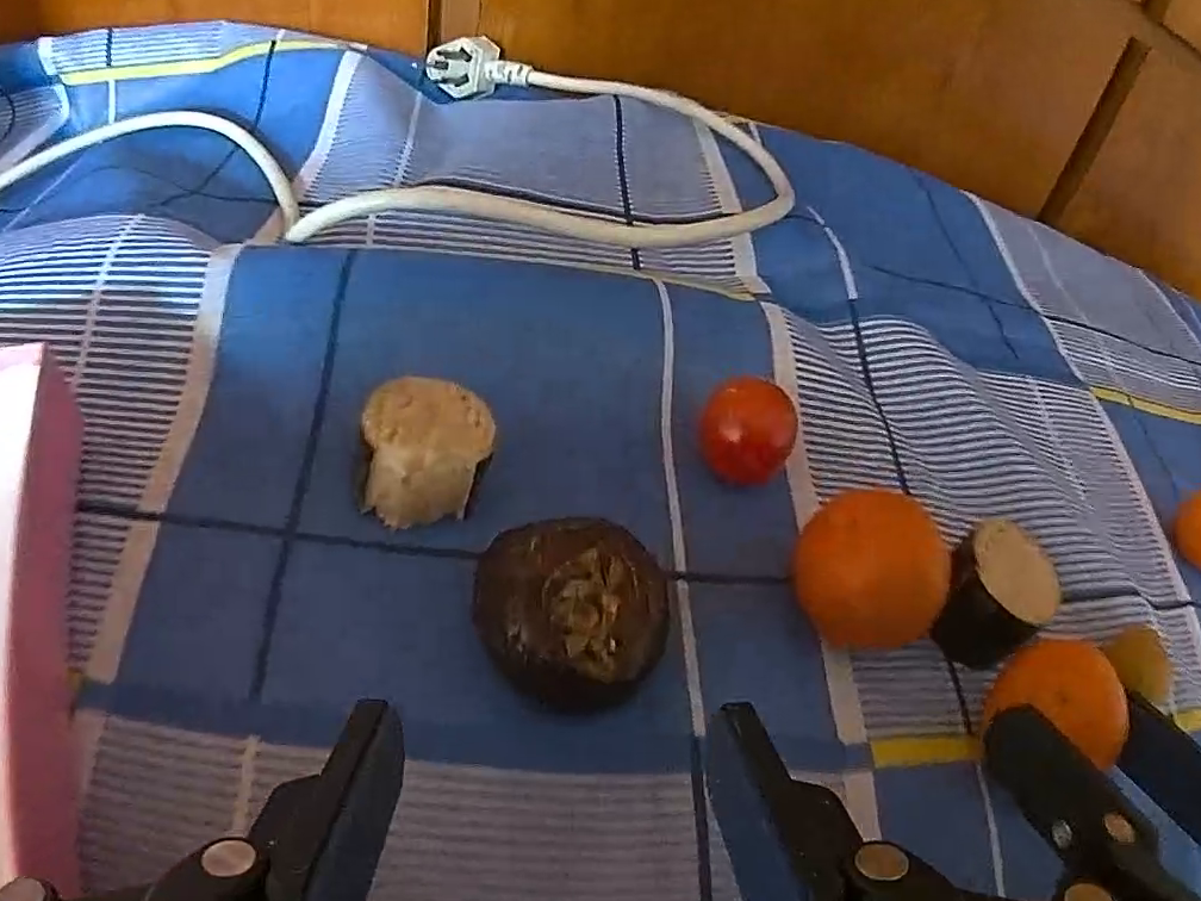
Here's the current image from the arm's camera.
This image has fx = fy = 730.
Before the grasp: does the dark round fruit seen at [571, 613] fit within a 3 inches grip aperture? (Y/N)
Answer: Y.
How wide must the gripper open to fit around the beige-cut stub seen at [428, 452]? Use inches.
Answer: 1.1
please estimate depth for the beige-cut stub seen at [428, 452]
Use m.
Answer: 0.157
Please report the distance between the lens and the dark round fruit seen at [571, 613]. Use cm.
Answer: 14.2
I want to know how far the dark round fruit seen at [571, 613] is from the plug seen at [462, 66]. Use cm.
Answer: 28.6
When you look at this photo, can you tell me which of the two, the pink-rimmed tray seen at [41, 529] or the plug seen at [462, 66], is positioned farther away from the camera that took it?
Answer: plug
